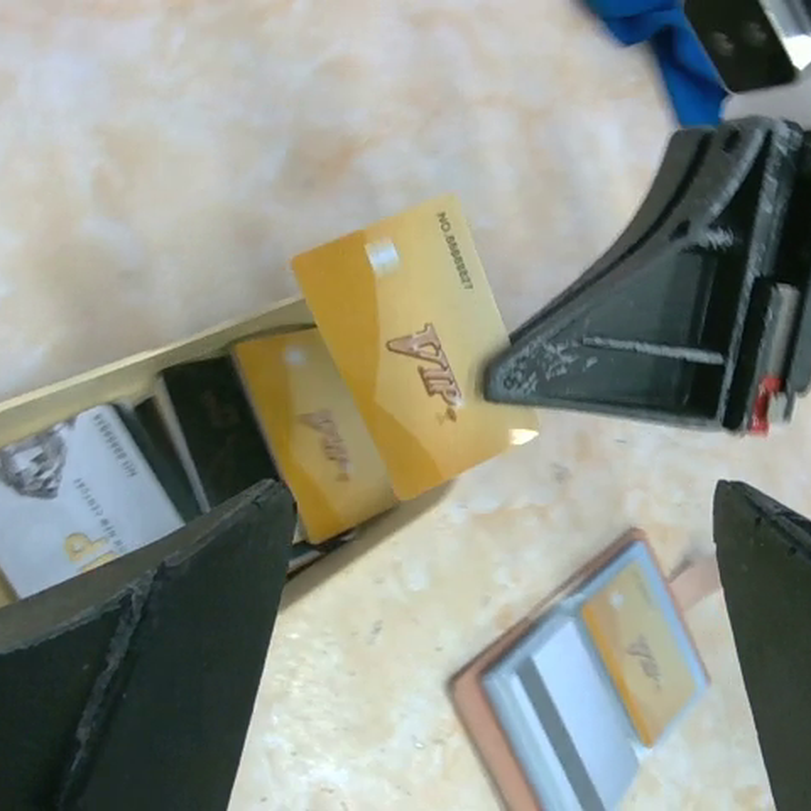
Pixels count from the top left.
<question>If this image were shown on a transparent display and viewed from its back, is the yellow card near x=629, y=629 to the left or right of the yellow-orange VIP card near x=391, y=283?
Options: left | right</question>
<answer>left</answer>
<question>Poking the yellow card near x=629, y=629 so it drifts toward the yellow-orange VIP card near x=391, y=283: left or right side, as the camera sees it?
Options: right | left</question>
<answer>right</answer>
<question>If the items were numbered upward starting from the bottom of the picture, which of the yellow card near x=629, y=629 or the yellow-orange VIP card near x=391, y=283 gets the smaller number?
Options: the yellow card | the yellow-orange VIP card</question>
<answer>the yellow card</answer>
